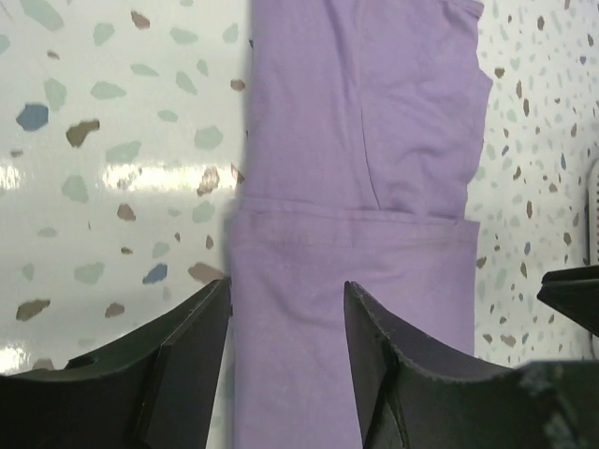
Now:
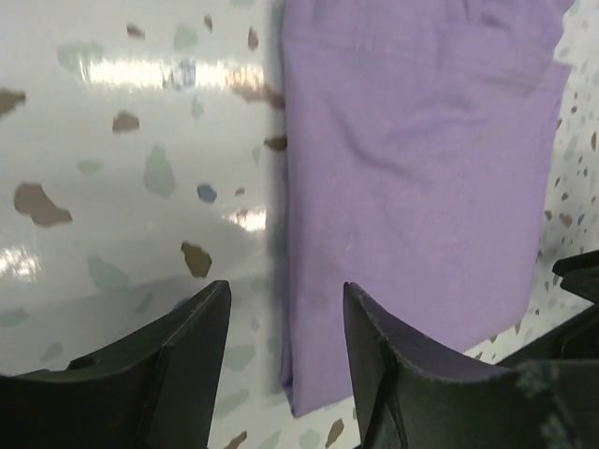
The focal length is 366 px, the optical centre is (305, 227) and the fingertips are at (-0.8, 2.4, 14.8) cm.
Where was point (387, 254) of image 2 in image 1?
[319, 392]
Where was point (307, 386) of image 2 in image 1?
out of view
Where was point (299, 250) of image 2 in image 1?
[241, 394]
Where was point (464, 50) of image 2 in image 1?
[373, 231]
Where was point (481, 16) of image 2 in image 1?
[390, 202]
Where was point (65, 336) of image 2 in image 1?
out of view
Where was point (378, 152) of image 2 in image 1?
[307, 312]
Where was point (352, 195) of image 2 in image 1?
[286, 348]
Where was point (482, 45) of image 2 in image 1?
[390, 224]
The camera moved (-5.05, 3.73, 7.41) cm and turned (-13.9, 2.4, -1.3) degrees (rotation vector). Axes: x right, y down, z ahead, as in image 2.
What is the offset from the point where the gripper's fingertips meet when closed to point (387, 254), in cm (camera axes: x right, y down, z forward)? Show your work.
Same point in image 1: (319, 392)
Lens distortion: small
With the camera's turn undone = (319, 392) rotated by (13.9, -2.4, 1.3) degrees = (301, 294)
Disparity in x = 301 - 387 = -86 px
Pixels from centre = 301 - 305 = -4 px
Depth = (focal length * move right - pixels from centre * move ahead) / disparity = (366 * (-5.05) - (-4) * 7.41) / (-86) = (-1848.3 - (-29.64)) / (-86) = -1818.66 / (-86) = 21.1 cm
Right of the camera = (x - centre x) * depth / focal length = (387 - 305) * 21.1 / 366 = 4.7 cm
Down from the camera = (y - centre y) * depth / focal length = (254 - 227) * 21.1 / 366 = 1.6 cm
From the fingertips = (right, down, depth) - fingertips = (4.7, 1.6, 21.1) - (-0.8, 2.4, 14.8) = (5.5, -0.8, 6.3) cm
Would the fingertips close on that exact spot? no
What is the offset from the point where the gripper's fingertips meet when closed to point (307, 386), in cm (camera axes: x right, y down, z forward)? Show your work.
Same point in image 1: out of view, so can't triangulate
Estimated depth ~ 19.3 cm
Right of the camera = (x - centre x) * depth / focal length = (307 - 305) * 19.3 / 366 = 0.1 cm
Down from the camera = (y - centre y) * depth / focal length = (386 - 227) * 19.3 / 366 = 8.4 cm
From the fingertips = (right, down, depth) - fingertips = (0.1, 8.4, 19.3) - (-0.8, 2.4, 14.8) = (0.9, 6.0, 4.5) cm
Would the fingertips close on that exact spot? no
